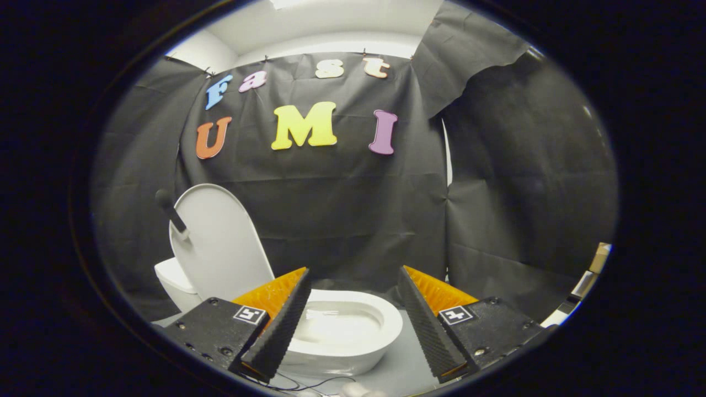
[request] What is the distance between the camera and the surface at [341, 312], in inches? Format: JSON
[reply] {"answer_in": 19.5}
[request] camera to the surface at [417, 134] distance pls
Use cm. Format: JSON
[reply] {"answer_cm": 94.7}
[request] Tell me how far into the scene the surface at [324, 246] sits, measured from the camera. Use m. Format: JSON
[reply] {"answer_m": 1.046}
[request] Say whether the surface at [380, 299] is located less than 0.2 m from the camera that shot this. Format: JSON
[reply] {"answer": false}
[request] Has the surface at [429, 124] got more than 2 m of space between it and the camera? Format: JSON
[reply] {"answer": false}
